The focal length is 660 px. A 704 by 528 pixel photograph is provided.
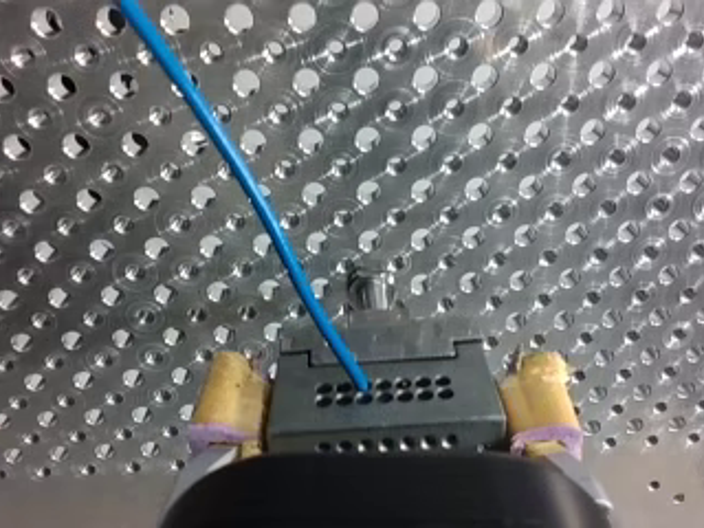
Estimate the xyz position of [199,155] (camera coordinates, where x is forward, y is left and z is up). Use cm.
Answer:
(23.5, 5.3, 3.8)

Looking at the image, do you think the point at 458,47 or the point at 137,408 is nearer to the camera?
the point at 458,47

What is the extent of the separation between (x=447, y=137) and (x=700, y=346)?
0.148 m

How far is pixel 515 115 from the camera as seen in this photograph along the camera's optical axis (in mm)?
230

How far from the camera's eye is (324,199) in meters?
0.243

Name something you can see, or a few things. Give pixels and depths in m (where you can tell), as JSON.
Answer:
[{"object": "small metal stud", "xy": [372, 291], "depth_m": 0.249}, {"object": "dark connector", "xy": [377, 401]}, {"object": "blue cable", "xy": [251, 188]}]

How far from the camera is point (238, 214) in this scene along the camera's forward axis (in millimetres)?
246

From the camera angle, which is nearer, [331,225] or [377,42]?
[377,42]

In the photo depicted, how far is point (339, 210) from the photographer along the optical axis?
245 millimetres

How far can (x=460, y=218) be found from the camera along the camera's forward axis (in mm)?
248

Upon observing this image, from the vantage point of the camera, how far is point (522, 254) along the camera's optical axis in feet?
0.839

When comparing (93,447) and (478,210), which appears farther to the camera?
(93,447)

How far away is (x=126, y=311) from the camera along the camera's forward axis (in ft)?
0.866

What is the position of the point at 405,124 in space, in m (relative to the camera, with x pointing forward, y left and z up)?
(0.231, -0.019, 0.049)

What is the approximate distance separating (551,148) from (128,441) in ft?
0.707

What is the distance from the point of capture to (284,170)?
0.239 meters

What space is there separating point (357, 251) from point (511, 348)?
8.0 cm

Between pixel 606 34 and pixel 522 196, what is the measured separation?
0.061m
